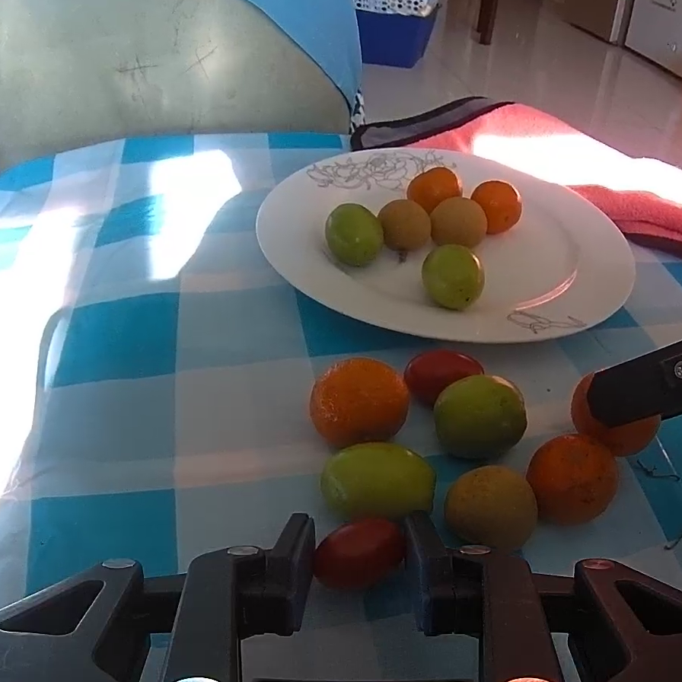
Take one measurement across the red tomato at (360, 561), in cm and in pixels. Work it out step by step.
Actual span ≈ 1.8 cm
Endpoints: (351, 522), (366, 587)
Span in the image = √((366 − 351)² + (587 − 522)²) = 67 px
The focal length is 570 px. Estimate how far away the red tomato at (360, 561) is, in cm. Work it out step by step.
Distance = focal length × actual span ÷ span in the image = 570 × 1.8 ÷ 67 = 15.3 cm
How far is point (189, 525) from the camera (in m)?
0.180
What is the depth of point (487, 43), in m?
1.980
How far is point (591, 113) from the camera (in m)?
1.537
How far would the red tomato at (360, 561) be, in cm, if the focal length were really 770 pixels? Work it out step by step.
Distance = focal length × actual span ÷ span in the image = 770 × 1.8 ÷ 67 = 20.7 cm
